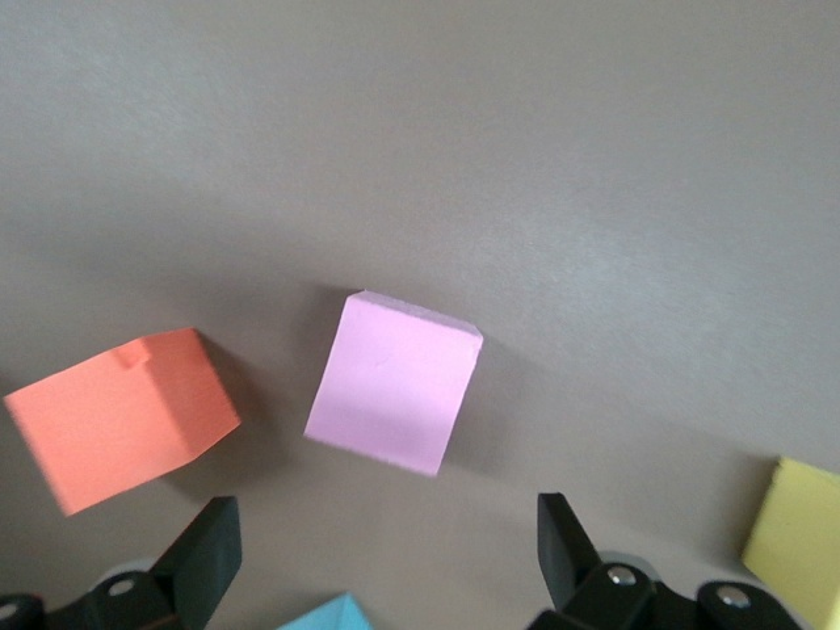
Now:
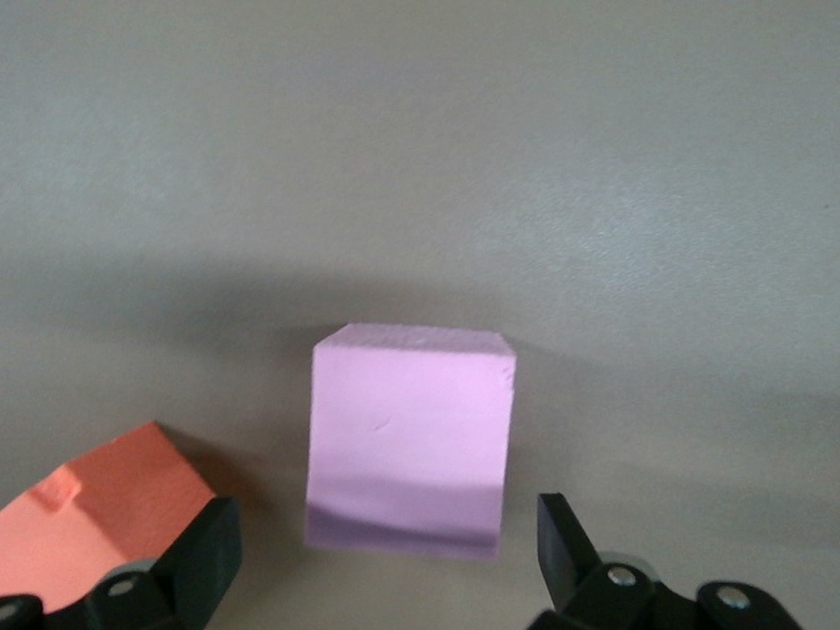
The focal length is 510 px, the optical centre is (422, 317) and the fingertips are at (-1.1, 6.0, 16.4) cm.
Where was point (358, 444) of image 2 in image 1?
[360, 373]
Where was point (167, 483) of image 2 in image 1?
[199, 375]
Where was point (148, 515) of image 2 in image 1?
[186, 392]
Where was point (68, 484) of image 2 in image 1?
[139, 353]
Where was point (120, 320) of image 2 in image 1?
[188, 243]
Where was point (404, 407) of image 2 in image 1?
[399, 355]
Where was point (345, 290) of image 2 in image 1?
[369, 265]
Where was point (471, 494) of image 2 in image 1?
[429, 427]
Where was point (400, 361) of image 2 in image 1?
[405, 322]
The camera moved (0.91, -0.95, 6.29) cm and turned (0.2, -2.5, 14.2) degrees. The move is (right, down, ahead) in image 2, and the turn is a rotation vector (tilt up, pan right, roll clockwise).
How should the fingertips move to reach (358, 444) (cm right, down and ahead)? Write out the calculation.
In image 1: (360, 373)
Lens distortion: small
Without the rotation = (360, 373) rotated by (-0.2, 2.5, -14.2) degrees = (398, 385)
Shift in y = 385 - 444 = -59 px
Pixels from centre = 385 - 317 = 68 px
Depth = (focal length * move down - pixels from centre * move ahead) / shift = (510 * (-0.95) - 68 * 6.29) / (-59) = (-484.5 - 427.72) / (-59) = -912.22 / (-59) = 15.5 cm
Right of the camera = (x - centre x) * depth / focal length = (358 - 422) * 15.5 / 510 = -1.9 cm
Down from the camera = (y - centre y) * depth / focal length = (444 - 317) * 15.5 / 510 = 3.9 cm
From the fingertips = (right, down, depth) - fingertips = (-1.9, 3.9, 15.5) - (-1.1, 6.0, 16.4) = (-0.8, -2.1, -0.9) cm
Between the fingers? no
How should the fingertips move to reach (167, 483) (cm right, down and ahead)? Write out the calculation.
In image 1: (199, 375)
Lens distortion: small
Without the rotation = (199, 375) rotated by (-0.2, 2.5, -14.2) degrees = (245, 425)
Shift in x = 245 - 167 = 78 px
Pixels from centre = 245 - 422 = -177 px
Depth = (focal length * move right - pixels from centre * move ahead) / shift = (510 * 0.91 - (-177) * 6.29) / 78 = (464.1 - (-1113.33)) / 78 = 1577.43 / 78 = 20.2 cm
Right of the camera ~ -10.3 cm
Down from the camera ~ 6.6 cm
From the fingertips = (right, down, depth) - fingertips = (-10.3, 6.6, 20.2) - (-1.1, 6.0, 16.4) = (-9.2, 0.6, 3.8) cm
Between the fingers? no
